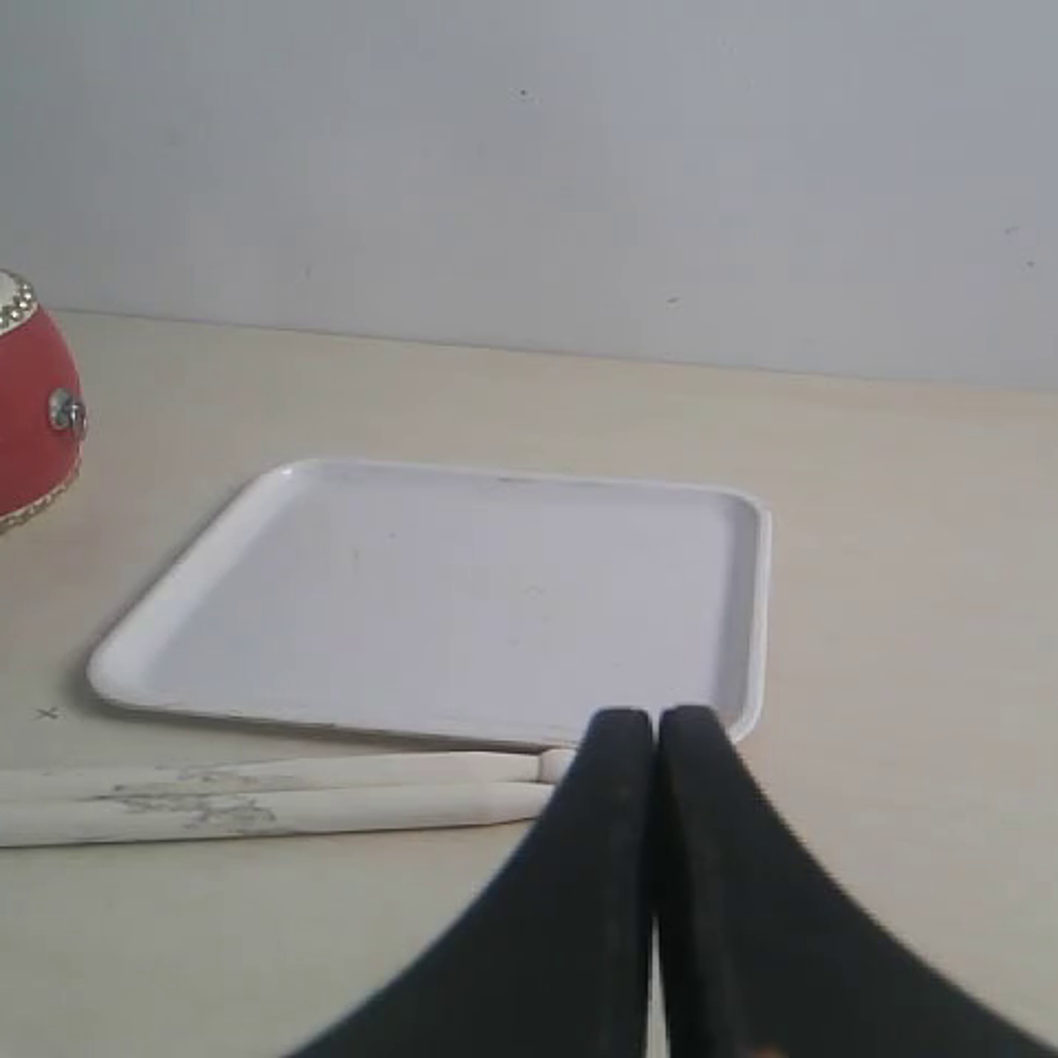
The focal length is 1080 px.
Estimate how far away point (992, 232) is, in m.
0.628
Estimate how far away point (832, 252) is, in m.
0.652
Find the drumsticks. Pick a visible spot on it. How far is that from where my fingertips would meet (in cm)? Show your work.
Where the fingertips would meet: pixel (659, 793), depth ~ 12.0 cm
Drumsticks: pixel (230, 794), depth ~ 37.7 cm
Forward = object depth - fingertip depth = 37.7 - 12.0 = 25.7 cm
Right of the fingertips ~ -14.4 cm
Down from the fingertips ~ 7.2 cm
Distance = sqrt(forward**2 + right**2 + down**2) = sqrt(25.7**2 + (-14.4)**2 + 7.2**2) = 30.3 cm
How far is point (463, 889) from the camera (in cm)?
34.7
